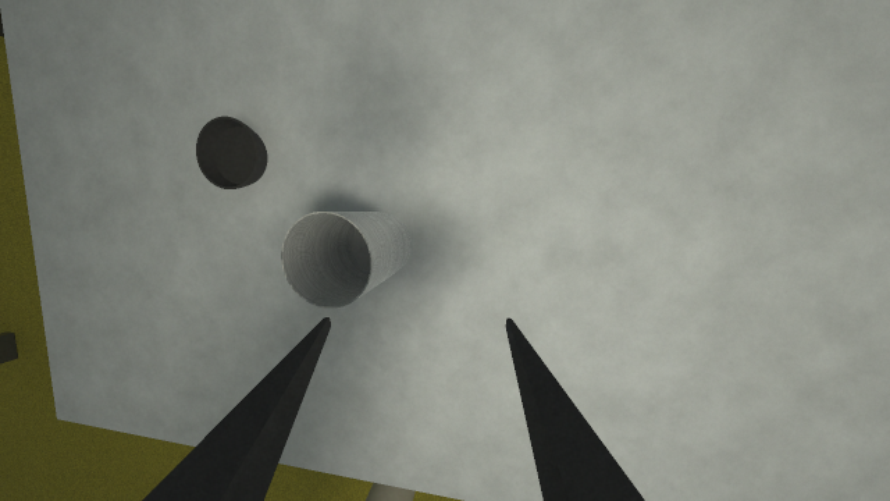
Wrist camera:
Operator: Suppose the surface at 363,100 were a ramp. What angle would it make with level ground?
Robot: 0 degrees
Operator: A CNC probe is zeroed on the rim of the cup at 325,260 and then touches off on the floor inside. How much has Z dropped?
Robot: 14.3 centimetres
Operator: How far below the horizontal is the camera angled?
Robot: 78 degrees
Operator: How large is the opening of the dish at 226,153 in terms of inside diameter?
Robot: 9.2 centimetres
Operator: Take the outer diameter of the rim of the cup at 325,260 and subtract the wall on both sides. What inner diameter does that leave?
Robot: 9.1 centimetres
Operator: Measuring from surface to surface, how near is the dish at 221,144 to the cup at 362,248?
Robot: 15.0 centimetres
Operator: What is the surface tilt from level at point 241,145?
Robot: 0 degrees
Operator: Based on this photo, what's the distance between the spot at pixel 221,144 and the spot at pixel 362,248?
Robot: 25.8 centimetres
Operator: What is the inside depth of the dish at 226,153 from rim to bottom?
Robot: 2.1 centimetres
